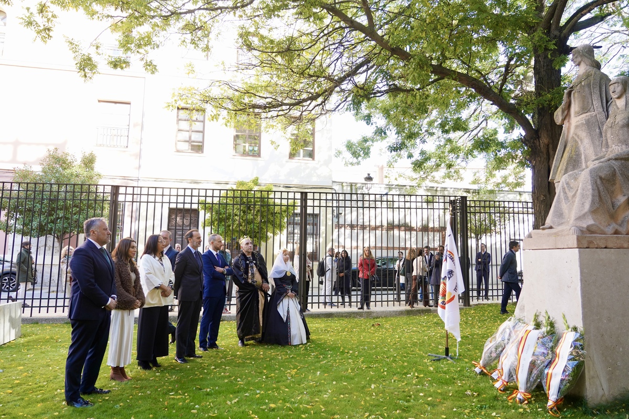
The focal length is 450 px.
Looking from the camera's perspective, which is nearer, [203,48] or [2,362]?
[2,362]

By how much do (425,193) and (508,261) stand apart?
40.3 ft

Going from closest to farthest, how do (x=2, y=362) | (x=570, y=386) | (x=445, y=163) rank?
(x=570, y=386) < (x=2, y=362) < (x=445, y=163)

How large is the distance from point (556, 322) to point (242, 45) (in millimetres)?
8133

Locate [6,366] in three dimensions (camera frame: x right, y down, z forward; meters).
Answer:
(-4.48, 2.28, 6.51)

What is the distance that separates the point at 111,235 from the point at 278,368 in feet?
21.6

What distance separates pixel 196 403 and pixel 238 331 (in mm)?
3360

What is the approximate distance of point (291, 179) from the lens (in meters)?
21.7

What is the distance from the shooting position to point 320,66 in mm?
10633

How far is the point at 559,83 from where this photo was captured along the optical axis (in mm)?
10602

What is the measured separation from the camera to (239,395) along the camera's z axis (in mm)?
5254

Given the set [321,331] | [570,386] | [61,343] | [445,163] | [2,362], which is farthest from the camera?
[445,163]

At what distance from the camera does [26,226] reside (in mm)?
15523

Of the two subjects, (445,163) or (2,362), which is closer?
(2,362)

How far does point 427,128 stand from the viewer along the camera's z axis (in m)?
13.4

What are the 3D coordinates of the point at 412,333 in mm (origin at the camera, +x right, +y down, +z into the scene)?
(2020, 2559, 9203)

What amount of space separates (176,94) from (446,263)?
850cm

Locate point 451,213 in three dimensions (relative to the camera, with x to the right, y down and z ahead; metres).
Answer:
(3.87, 0.11, 12.66)

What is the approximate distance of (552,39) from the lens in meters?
10.2

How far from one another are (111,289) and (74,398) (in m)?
1.20

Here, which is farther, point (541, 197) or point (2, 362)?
point (541, 197)

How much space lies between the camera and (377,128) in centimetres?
1335

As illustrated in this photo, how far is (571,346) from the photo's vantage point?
4430 mm
